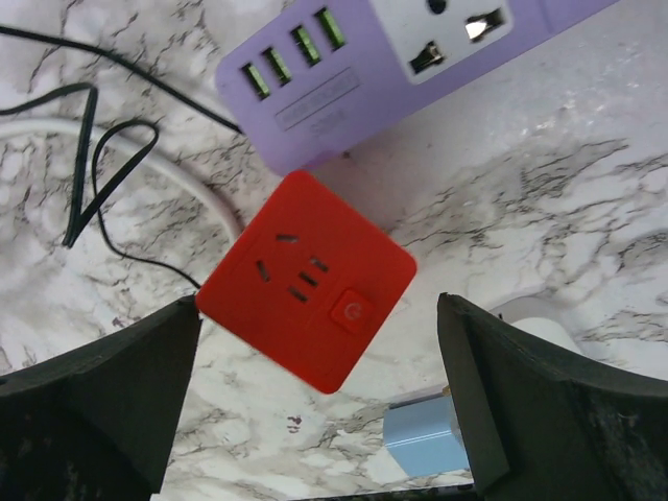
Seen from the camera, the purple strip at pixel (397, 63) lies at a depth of 13.1 cm.
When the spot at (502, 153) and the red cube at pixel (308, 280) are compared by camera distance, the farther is the spot at (502, 153).
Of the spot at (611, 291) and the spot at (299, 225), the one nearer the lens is the spot at (299, 225).
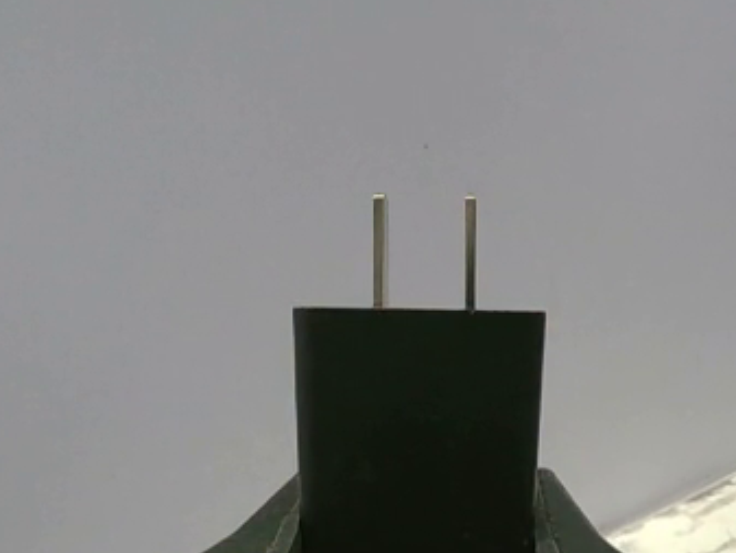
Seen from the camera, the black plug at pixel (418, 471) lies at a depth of 10.8 cm.
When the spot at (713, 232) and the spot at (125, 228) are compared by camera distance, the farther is the spot at (713, 232).
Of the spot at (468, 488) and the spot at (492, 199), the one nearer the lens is the spot at (468, 488).
